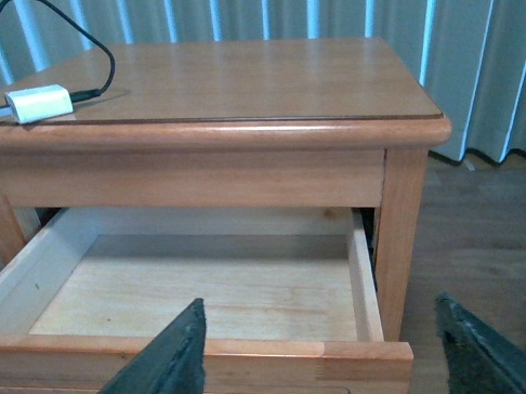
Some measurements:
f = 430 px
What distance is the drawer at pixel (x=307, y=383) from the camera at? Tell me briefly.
The depth is 28.7 cm.
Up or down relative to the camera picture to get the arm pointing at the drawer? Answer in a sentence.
It has to go down to point at the drawer.
